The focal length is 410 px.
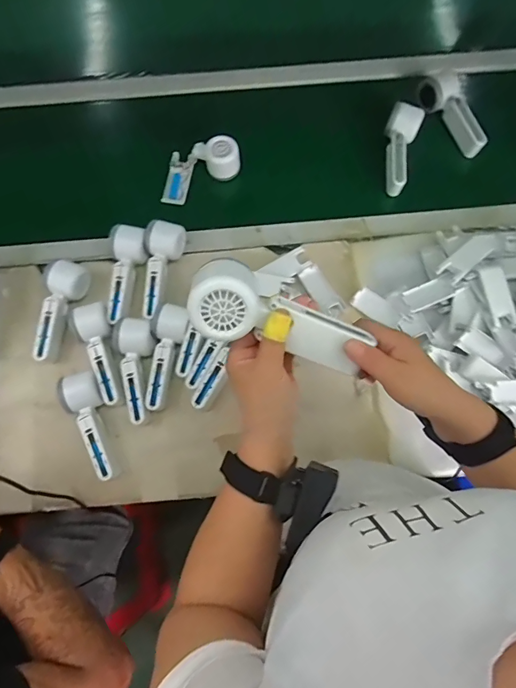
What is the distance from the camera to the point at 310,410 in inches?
24.69

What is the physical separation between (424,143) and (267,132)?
1.026 ft

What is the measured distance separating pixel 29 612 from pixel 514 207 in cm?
86.2

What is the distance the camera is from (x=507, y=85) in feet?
2.76

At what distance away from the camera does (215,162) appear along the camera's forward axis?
0.70 m

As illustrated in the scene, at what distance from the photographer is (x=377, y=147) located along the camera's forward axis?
0.72 metres

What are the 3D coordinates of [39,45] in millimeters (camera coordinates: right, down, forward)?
(-727, -993, 1354)

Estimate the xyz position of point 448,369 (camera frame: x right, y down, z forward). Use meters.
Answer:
(0.291, 0.040, 0.622)

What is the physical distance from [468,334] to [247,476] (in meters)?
0.43

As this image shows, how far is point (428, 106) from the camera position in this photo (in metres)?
0.74

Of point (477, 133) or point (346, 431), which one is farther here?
point (477, 133)

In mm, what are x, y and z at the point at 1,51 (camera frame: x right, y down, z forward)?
(-827, -946, 1315)

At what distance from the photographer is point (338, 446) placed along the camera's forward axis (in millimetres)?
632

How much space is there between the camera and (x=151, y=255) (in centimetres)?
67.5

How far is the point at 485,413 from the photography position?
36.1cm

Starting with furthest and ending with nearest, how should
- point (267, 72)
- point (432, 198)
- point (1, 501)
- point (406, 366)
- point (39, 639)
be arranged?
1. point (432, 198)
2. point (267, 72)
3. point (1, 501)
4. point (39, 639)
5. point (406, 366)

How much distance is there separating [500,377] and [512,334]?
2.95 inches

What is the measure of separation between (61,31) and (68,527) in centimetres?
151.6

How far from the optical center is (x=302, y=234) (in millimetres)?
702

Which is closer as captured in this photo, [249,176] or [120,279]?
[120,279]

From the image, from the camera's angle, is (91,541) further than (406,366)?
Yes

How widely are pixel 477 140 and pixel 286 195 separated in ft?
1.12

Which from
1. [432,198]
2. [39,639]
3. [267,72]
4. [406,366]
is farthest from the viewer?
[432,198]
